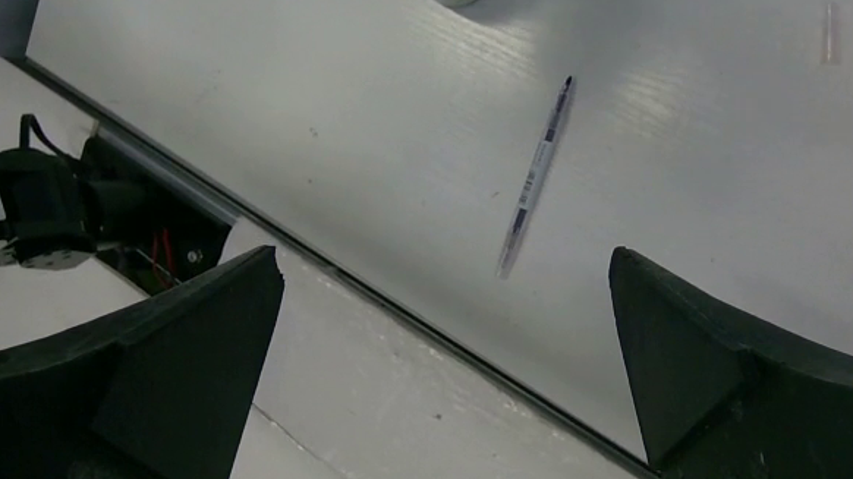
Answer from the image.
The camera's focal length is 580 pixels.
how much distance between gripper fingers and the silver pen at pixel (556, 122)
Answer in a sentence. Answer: The fingertips are 25.2cm from the silver pen.
